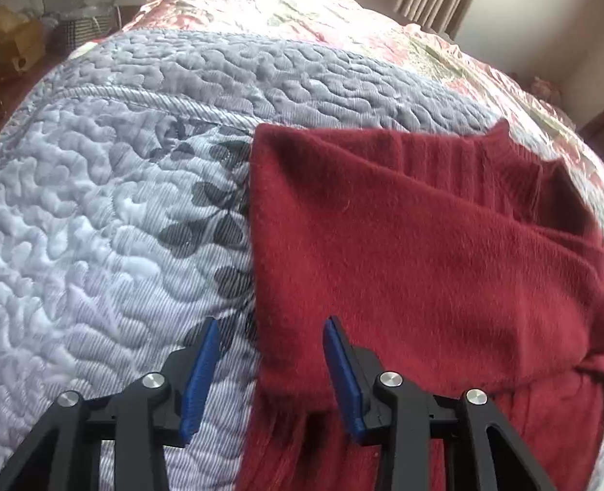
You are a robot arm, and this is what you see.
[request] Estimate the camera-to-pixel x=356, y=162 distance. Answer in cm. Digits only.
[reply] 19.7
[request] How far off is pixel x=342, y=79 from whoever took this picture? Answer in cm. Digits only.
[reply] 25.1
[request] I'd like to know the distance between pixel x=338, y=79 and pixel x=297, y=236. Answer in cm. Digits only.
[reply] 17.2
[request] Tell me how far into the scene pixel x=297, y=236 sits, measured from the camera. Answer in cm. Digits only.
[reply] 17.8
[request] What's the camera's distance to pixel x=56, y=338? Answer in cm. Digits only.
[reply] 11.4
